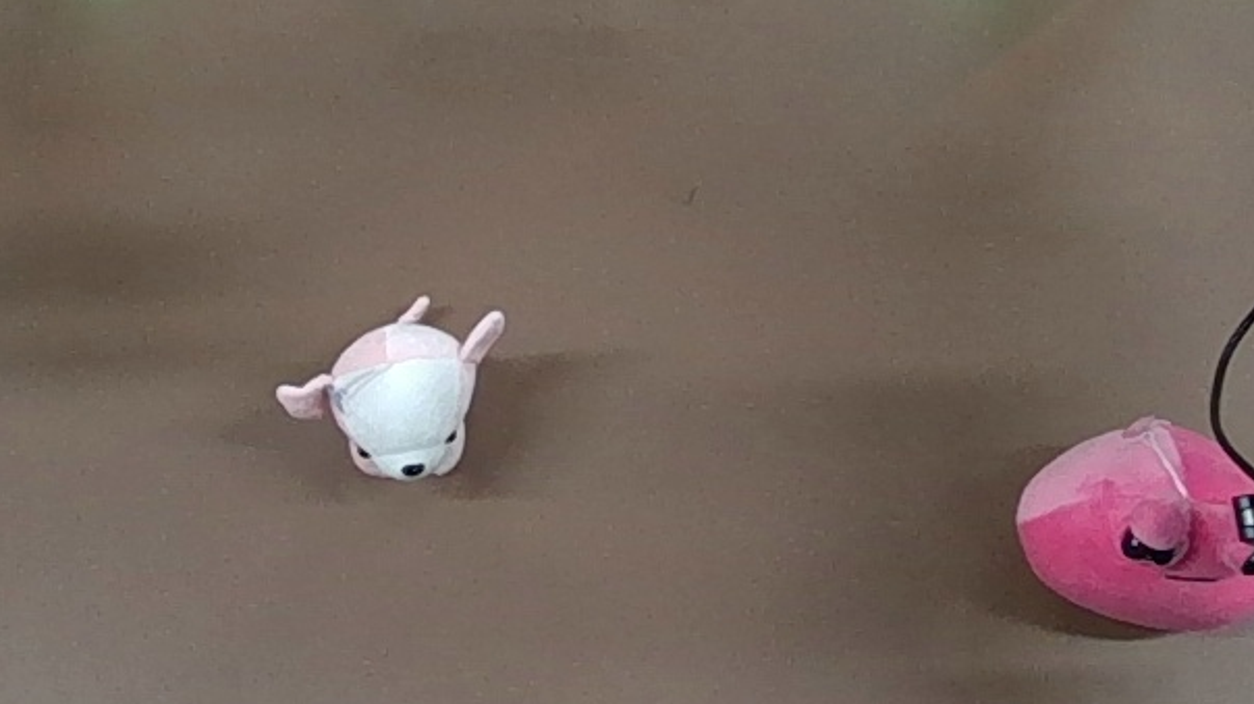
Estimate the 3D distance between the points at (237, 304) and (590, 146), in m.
0.338
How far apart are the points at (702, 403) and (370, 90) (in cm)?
41.7
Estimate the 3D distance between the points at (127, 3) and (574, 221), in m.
0.475
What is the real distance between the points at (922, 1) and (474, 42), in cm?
41.7
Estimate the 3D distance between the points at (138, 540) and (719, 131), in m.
0.609
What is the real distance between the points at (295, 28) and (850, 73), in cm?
50.9
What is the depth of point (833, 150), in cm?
121.2
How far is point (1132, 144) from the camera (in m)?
1.205
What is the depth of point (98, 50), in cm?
125.4
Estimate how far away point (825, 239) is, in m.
1.178
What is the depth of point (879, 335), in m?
1.147
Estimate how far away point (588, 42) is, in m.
1.244
